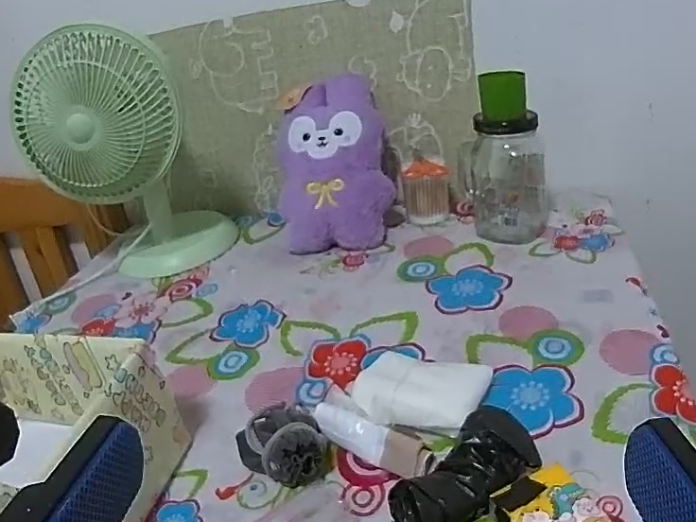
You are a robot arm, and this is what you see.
Operator: To get to the plush toy in this view, which way must the desk fan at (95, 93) slide, left or right?
[1] left [2] right
Robot: 2
Operator: Is the plush toy too big across to fit between gripper fingers set to 0.065 meters?
[1] Yes [2] No
Robot: 1
